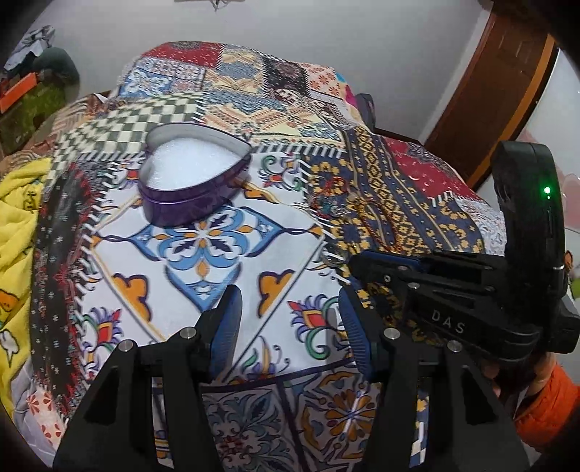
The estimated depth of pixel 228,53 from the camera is 51.9 centimeters.
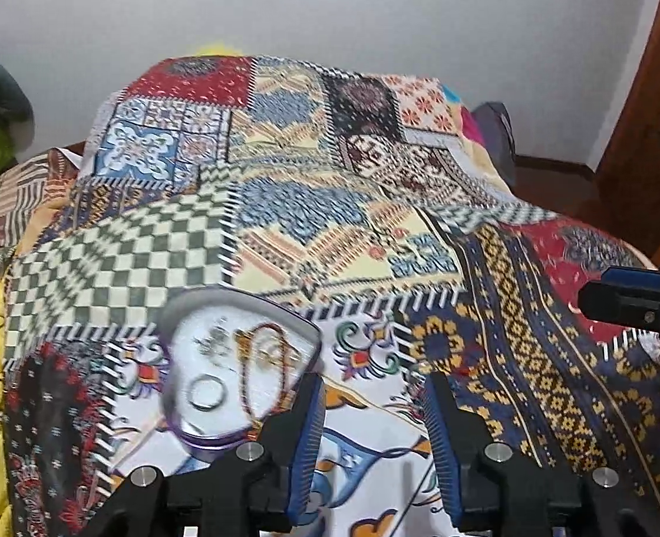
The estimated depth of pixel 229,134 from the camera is 55.7 centimeters.
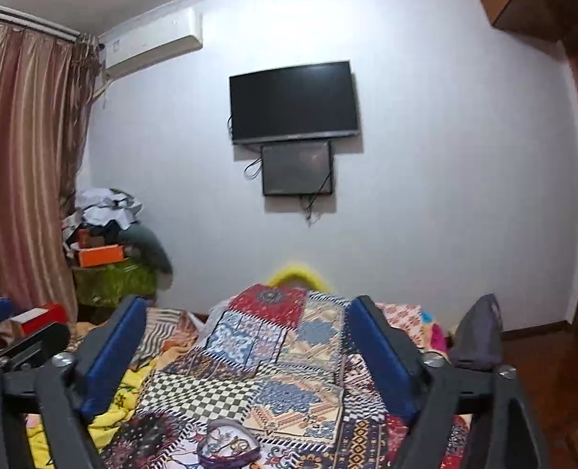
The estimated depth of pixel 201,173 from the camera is 177.2 centimeters.
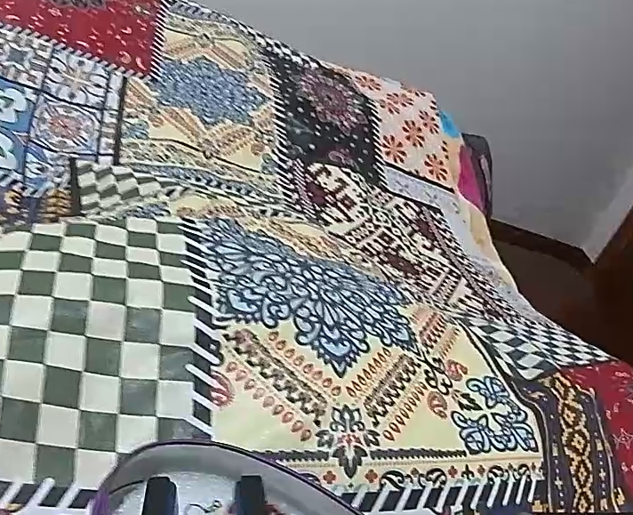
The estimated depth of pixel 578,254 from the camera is 220.9 centimeters.
